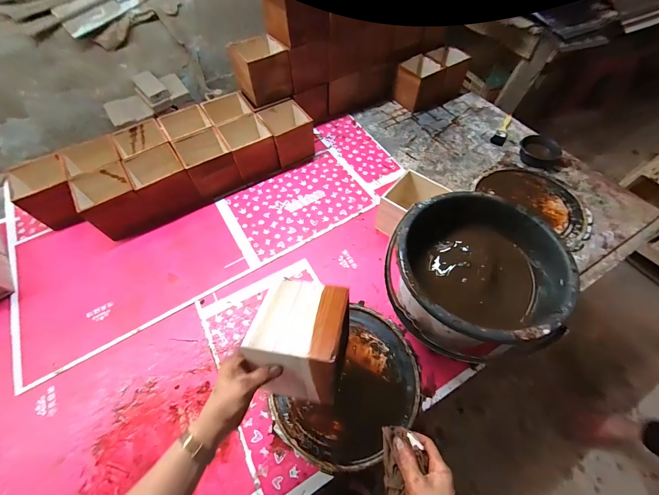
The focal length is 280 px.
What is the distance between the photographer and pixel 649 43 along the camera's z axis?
150.7 centimetres

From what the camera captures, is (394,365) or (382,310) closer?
(394,365)

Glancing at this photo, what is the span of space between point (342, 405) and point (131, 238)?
2.178 feet

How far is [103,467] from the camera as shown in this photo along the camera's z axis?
0.50 m

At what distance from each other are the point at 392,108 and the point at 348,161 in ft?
1.05

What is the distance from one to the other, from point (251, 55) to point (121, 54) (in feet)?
3.30

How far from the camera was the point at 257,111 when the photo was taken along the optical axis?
2.724 feet

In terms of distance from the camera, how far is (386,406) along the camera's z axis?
21.35 inches

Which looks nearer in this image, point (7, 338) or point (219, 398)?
point (219, 398)

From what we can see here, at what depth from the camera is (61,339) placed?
62.0 cm

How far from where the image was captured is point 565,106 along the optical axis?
1.77 m

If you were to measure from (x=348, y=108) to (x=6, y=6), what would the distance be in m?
1.52

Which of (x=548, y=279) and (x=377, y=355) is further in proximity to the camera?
(x=377, y=355)

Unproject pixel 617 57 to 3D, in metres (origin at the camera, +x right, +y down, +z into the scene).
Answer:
(1.638, -1.076, 1.589)

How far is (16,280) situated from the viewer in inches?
26.93

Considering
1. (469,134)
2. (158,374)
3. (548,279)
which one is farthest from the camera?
(469,134)

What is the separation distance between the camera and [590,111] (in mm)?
1725

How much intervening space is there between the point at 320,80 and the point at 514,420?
55.13 inches

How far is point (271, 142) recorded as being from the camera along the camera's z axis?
801 mm

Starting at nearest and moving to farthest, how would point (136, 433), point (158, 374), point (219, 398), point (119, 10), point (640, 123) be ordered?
point (219, 398) < point (136, 433) < point (158, 374) < point (119, 10) < point (640, 123)

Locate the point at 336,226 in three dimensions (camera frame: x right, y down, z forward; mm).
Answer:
(20, -58, 769)

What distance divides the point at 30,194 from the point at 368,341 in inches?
35.67

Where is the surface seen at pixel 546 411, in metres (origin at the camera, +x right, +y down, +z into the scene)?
(0.830, 0.628, 1.073)
